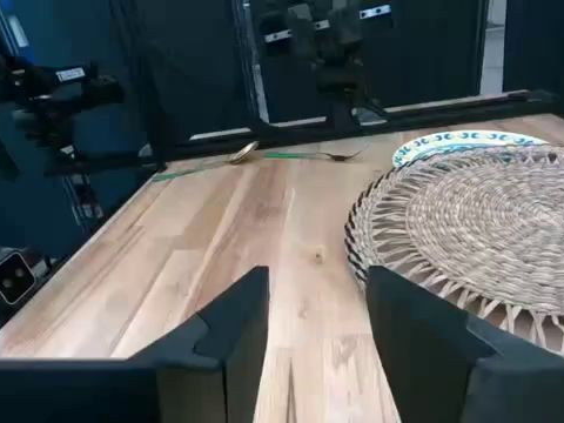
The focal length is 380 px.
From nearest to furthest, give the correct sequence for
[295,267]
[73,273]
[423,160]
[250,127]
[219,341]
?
[219,341]
[295,267]
[73,273]
[423,160]
[250,127]

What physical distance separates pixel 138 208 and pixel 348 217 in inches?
12.85

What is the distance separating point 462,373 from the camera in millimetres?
60

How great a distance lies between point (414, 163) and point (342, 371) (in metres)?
0.330

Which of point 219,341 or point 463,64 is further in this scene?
point 463,64

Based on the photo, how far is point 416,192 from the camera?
0.480 metres

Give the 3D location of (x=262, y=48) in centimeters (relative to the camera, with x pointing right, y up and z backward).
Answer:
(-2.8, 23.7, -55.3)

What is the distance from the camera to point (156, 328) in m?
0.333

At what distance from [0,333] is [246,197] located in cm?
32.1

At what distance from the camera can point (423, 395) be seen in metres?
0.072

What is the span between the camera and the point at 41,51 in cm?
141.9

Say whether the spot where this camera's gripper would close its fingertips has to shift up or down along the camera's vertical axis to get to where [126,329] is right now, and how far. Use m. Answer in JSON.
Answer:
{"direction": "down", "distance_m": 0.086}

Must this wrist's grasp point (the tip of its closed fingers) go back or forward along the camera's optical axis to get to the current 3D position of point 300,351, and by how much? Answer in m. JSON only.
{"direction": "forward", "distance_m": 0.175}

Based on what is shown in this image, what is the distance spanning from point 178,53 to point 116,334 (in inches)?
50.85

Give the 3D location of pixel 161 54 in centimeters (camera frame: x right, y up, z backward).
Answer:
(-22.6, 29.5, -71.4)

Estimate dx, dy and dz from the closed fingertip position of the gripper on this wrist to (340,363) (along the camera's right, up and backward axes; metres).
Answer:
(0.031, -0.089, -0.160)

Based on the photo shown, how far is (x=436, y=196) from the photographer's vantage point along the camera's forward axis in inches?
18.27

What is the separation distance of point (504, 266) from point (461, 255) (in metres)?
0.036

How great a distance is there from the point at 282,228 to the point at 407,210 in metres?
0.147

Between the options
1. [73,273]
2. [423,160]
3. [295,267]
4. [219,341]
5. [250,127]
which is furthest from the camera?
[250,127]

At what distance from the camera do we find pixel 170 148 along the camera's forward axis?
780 millimetres

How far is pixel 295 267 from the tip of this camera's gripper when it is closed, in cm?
27.5

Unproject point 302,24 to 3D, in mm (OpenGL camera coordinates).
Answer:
(27, 250, -508)

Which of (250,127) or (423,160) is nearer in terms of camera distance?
(423,160)

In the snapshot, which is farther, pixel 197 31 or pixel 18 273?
pixel 197 31

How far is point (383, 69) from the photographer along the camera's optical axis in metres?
1.371

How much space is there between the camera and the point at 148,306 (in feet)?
1.193
